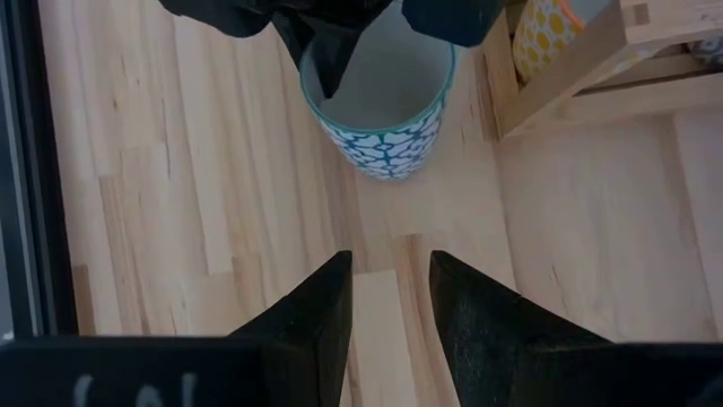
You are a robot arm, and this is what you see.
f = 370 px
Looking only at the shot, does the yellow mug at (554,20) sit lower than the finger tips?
No.
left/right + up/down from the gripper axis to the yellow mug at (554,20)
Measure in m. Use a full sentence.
0.096 m to the right and 0.084 m up should do it.
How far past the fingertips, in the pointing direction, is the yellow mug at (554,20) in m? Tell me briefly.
0.130 m from the fingertips.
